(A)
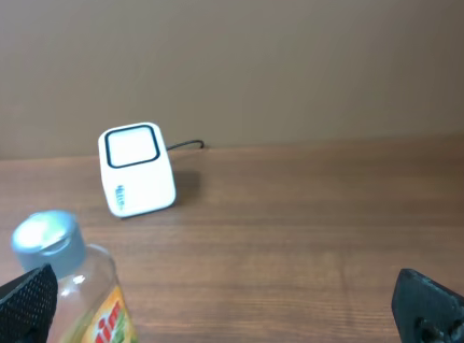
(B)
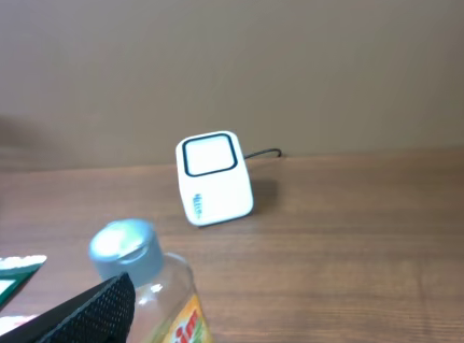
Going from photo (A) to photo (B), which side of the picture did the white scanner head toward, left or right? right
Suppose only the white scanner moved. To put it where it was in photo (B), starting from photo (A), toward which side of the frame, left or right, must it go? right
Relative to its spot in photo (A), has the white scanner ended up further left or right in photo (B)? right
